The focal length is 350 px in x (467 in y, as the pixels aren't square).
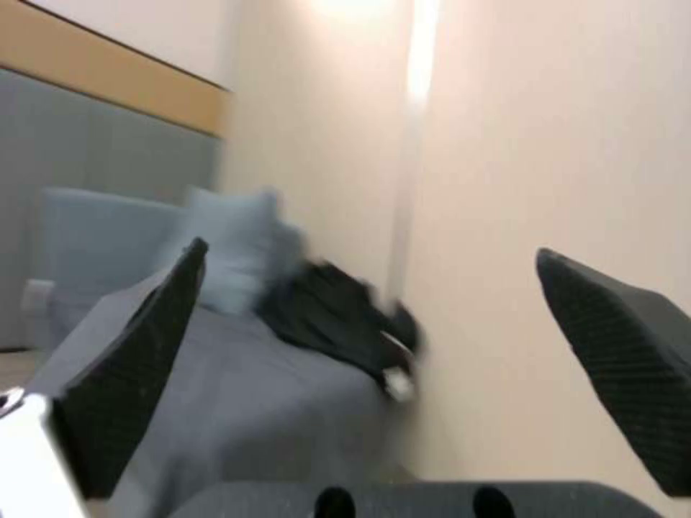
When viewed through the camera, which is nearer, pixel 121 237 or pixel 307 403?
pixel 307 403

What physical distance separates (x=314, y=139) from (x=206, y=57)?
860 mm

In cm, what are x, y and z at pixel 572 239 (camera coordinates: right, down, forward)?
(54.5, -4.1, 84.7)

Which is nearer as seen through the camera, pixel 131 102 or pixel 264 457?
pixel 264 457

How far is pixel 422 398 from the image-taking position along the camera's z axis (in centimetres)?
109.9

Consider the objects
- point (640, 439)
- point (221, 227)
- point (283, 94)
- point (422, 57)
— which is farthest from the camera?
point (283, 94)

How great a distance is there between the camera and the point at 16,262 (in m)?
1.48

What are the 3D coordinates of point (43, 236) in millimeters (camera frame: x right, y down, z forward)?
(-1191, -78, 1368)

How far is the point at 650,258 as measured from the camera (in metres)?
0.75

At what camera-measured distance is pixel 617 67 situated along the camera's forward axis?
800 millimetres

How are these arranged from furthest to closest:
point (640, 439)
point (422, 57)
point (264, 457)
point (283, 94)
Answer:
point (283, 94) > point (422, 57) > point (264, 457) > point (640, 439)

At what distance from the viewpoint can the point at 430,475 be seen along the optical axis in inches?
42.62

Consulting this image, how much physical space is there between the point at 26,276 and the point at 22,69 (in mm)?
644

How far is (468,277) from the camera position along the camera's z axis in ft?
3.34

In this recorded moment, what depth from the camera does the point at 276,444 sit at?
0.67 meters

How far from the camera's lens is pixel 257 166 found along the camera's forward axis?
69.78 inches

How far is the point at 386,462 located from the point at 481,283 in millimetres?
483

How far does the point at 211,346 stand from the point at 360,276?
0.56 meters

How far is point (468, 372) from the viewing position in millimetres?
1005

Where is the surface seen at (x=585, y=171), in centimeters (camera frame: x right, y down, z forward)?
(57.0, -16.3, 83.6)

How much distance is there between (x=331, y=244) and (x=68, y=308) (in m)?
0.84

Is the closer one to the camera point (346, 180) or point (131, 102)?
point (346, 180)

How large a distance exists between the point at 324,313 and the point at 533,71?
30.32 inches
